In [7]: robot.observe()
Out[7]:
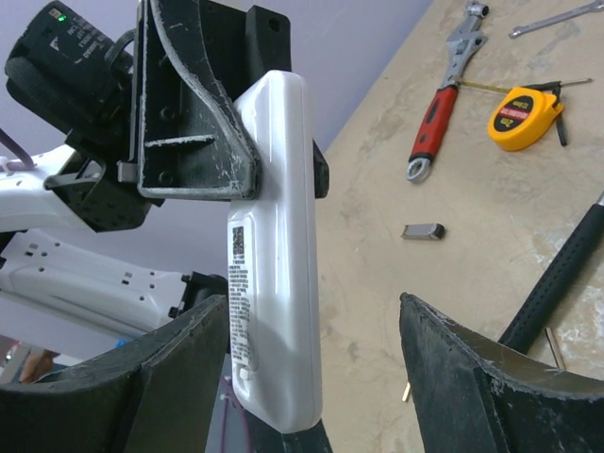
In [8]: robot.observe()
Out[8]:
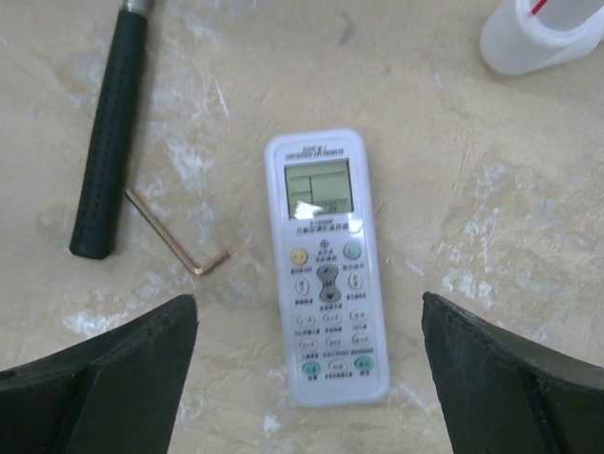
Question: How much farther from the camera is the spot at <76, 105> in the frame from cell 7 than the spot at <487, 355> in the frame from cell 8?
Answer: 16.4cm.

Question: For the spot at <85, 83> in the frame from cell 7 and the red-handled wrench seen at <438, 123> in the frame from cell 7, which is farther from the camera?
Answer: The red-handled wrench seen at <438, 123> in the frame from cell 7.

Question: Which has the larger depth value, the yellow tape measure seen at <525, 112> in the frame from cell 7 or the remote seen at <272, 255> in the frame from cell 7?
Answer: The yellow tape measure.

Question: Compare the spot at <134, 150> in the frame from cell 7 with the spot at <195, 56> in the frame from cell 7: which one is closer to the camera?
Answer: The spot at <195, 56> in the frame from cell 7.

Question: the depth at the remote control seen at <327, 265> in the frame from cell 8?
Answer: 19.3cm.

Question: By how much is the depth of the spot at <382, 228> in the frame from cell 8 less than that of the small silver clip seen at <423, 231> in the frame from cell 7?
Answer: 19.8cm.

